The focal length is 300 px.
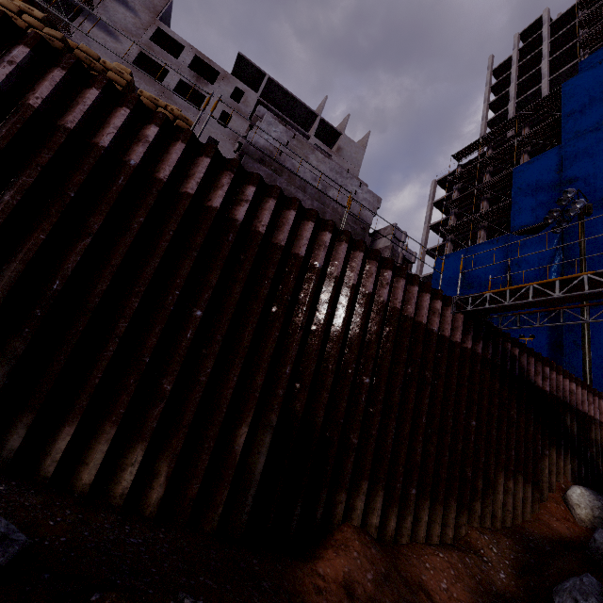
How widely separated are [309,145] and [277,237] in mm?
3430

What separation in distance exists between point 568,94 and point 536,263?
18.2m

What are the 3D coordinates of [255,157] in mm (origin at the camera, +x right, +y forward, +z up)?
(-1104, 7281, 3470)

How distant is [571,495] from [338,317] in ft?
31.3

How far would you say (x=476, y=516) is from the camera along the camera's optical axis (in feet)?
25.8

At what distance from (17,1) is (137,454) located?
8.72 metres

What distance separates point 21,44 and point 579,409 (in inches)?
731

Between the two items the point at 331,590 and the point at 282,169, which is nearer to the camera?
the point at 331,590

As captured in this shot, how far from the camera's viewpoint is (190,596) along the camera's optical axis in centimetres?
295

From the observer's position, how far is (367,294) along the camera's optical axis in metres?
7.33

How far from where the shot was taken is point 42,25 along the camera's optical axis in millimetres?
5918

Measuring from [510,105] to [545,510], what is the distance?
52653mm

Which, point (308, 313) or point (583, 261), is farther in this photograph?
point (583, 261)

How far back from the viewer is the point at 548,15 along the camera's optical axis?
144 feet

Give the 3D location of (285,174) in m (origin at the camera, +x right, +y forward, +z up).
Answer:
(-0.39, 7.63, 3.21)

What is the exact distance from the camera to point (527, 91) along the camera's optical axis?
1751 inches

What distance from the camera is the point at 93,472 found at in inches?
168

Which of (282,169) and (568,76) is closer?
(282,169)

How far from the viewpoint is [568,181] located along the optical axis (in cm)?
2523

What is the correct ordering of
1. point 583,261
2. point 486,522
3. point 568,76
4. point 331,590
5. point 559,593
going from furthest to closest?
point 568,76
point 583,261
point 486,522
point 559,593
point 331,590

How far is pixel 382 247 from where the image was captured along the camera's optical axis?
8.94m

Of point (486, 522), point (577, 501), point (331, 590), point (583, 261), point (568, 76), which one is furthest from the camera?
point (568, 76)

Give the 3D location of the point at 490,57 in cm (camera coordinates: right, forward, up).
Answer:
(3221, 5141, 4169)
